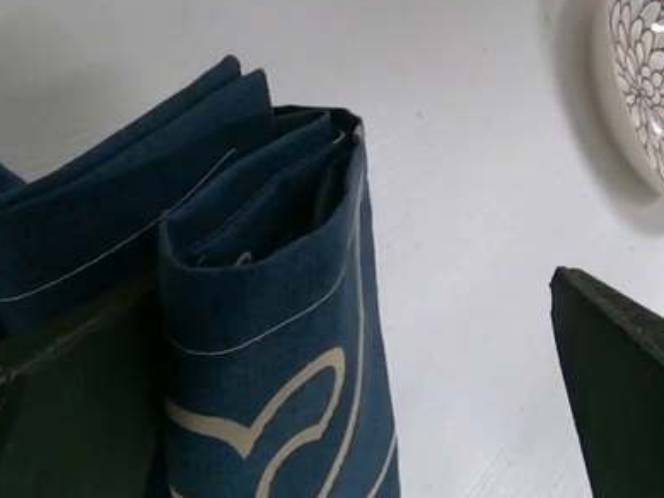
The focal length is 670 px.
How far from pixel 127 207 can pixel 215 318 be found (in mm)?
40

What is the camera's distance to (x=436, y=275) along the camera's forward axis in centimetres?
32.5

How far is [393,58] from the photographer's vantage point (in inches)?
13.11

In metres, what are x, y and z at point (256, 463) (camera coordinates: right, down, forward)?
(-0.016, 0.046, 0.149)

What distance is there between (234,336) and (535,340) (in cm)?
27.8

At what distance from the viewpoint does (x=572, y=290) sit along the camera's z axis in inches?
4.99

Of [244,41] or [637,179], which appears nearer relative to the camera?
[244,41]

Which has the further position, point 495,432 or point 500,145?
point 500,145

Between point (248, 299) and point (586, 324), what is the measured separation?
0.06 metres

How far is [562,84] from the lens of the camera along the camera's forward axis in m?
0.44

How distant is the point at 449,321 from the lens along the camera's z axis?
1.069 feet

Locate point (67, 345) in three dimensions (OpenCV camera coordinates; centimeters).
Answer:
(-3.9, 1.4, 10.2)

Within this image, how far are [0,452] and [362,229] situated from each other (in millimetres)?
111

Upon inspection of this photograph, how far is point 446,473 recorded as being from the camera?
30.7cm

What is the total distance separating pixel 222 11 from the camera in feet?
0.89

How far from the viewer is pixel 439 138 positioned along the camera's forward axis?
0.35m

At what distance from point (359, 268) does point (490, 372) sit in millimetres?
193

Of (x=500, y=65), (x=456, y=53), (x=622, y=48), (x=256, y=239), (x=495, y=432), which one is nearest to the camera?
(x=256, y=239)

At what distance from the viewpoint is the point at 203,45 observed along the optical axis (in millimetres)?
262

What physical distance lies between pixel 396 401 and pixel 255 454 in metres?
0.16

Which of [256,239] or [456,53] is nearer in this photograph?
[256,239]

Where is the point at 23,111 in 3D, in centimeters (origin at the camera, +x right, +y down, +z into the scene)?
(-9.6, -4.3, 21.5)

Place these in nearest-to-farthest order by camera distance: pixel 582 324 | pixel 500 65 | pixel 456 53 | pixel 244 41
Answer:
pixel 582 324
pixel 244 41
pixel 456 53
pixel 500 65
